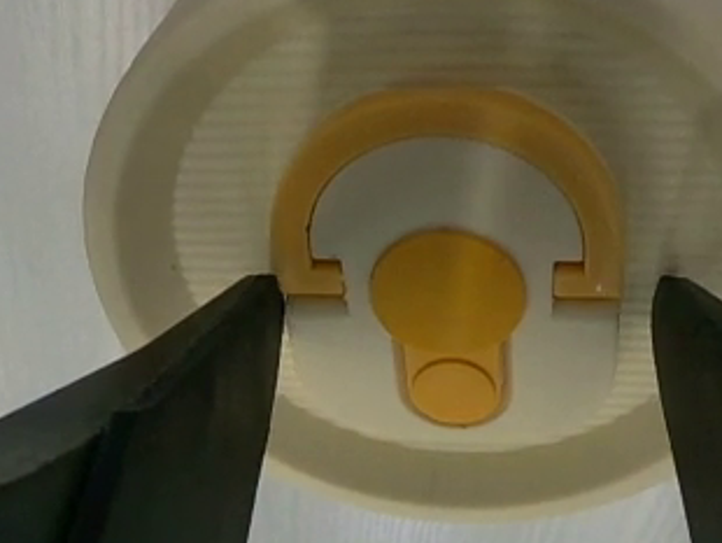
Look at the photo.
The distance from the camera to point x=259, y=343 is 5.3 inches.
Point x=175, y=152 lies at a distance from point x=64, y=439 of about 2.3 inches.
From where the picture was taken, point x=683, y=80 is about 4.6 inches away.
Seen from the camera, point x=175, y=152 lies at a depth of 5.3 inches.
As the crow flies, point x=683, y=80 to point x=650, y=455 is 2.9 inches.
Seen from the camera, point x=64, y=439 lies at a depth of 3.4 inches.
